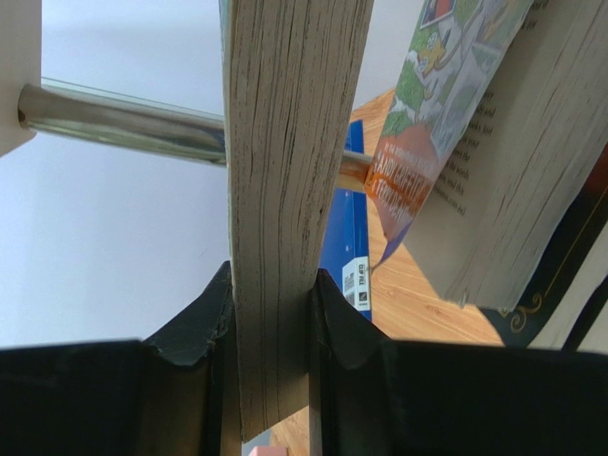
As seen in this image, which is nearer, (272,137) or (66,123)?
(272,137)

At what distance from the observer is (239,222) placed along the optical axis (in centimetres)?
9.0

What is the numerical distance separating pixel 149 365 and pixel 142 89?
77.9 cm

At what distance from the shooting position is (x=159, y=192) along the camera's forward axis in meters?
0.830

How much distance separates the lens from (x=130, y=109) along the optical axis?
0.768ft

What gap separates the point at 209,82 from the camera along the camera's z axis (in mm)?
676

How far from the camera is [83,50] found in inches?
23.93

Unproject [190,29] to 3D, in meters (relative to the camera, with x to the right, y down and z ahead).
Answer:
(-0.154, -0.268, 0.539)

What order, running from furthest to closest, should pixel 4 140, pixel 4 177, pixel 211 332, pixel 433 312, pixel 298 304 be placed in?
1. pixel 4 177
2. pixel 433 312
3. pixel 4 140
4. pixel 298 304
5. pixel 211 332

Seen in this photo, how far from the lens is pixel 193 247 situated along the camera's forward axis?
85.5 cm

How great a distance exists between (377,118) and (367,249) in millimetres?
186

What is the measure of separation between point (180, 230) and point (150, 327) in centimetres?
21.4

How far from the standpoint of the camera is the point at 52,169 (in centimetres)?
77.4

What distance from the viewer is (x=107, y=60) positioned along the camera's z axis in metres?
0.632

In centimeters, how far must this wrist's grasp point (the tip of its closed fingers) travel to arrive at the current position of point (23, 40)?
19.8

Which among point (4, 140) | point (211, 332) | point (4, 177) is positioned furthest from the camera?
point (4, 177)

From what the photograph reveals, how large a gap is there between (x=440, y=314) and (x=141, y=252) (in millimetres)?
645

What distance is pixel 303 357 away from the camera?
0.385 ft

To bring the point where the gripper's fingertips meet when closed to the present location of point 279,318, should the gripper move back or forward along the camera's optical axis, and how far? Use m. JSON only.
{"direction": "back", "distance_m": 0.042}

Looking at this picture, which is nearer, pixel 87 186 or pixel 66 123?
pixel 66 123

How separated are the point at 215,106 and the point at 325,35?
73.4 cm

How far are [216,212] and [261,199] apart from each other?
0.792 metres

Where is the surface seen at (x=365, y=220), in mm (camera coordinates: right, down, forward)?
(83, -10, 564)

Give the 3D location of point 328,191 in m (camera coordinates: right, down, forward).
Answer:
(0.006, -0.009, 0.100)

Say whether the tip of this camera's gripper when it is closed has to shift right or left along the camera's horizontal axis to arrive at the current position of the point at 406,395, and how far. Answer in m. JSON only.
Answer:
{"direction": "right", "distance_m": 0.017}

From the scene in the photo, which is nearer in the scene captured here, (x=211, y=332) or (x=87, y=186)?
(x=211, y=332)

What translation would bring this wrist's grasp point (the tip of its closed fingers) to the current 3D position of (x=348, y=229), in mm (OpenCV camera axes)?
(72, -14, 439)
